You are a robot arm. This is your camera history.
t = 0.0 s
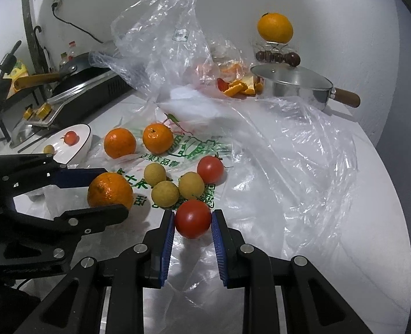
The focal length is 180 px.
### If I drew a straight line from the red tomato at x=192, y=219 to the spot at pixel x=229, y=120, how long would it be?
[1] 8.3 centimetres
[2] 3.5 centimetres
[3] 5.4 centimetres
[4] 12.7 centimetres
4

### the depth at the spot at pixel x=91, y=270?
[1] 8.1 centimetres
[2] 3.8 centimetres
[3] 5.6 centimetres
3

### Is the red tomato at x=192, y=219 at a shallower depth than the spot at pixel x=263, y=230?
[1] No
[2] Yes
2

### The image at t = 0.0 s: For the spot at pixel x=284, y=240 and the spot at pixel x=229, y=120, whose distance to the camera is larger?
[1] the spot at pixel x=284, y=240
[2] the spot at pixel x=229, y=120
2

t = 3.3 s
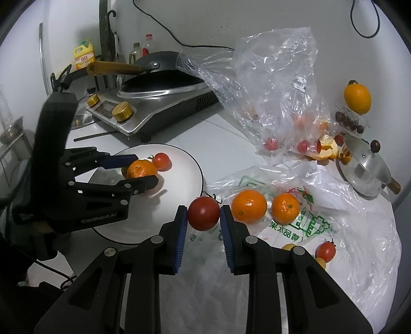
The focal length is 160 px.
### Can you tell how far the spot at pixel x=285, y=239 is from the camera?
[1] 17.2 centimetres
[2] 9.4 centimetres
1

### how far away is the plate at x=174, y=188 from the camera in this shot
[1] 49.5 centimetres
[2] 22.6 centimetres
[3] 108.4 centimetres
2

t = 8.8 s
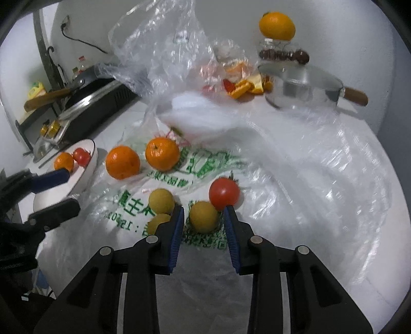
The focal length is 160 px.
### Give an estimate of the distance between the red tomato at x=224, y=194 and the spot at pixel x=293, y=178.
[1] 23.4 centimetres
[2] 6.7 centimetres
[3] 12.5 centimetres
2

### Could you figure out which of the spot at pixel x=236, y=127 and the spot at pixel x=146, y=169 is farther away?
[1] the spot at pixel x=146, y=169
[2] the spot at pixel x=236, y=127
1

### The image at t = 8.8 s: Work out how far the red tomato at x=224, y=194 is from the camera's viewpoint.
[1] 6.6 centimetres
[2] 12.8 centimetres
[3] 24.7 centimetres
2

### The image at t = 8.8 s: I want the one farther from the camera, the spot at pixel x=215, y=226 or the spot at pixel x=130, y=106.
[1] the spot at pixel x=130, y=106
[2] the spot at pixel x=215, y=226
1

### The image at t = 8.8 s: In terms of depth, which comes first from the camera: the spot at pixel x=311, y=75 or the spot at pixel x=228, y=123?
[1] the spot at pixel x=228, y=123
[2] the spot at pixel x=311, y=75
1

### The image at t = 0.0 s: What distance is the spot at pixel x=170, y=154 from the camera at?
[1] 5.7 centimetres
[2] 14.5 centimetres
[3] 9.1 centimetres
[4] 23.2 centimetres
4

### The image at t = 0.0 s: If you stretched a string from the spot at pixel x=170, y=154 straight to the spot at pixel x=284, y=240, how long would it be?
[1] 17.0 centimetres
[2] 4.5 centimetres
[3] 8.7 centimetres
1

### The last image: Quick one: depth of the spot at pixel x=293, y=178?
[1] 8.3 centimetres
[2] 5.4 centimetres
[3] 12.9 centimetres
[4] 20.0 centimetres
3

